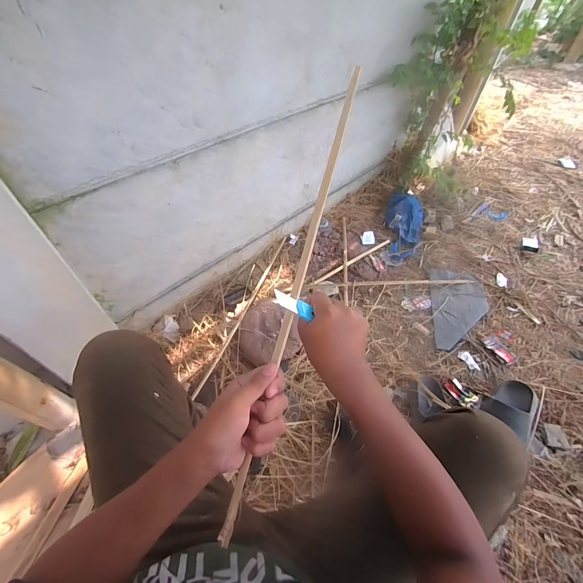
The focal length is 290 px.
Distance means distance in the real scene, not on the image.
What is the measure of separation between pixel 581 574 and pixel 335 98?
1.414m

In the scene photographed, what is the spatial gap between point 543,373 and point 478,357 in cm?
18.1

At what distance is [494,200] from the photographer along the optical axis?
1513mm

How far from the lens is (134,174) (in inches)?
28.54

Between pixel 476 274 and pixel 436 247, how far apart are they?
0.204 m

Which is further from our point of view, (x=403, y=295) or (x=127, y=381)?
(x=403, y=295)

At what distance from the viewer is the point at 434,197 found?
5.033 ft

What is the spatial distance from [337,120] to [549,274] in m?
1.053

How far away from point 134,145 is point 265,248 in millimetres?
646

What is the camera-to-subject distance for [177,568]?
32.4 centimetres

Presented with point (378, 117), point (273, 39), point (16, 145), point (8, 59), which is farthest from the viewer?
point (378, 117)

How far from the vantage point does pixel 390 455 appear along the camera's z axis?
0.339m

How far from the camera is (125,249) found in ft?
2.717

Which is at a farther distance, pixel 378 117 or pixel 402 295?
pixel 378 117

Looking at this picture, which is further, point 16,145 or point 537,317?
point 537,317

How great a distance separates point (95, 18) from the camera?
523mm

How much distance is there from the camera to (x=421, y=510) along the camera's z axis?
31.5cm

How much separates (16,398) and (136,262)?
42.0cm

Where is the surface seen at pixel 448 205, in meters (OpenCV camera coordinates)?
(0.799, -0.436, 1.480)

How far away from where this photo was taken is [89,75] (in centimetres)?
56.0

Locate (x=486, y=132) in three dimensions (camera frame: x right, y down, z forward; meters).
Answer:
(1.297, -1.060, 1.928)

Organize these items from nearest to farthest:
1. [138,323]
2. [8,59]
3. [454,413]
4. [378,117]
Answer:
[454,413], [8,59], [138,323], [378,117]

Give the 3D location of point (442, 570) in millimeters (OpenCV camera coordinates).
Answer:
(154, 285, 297)
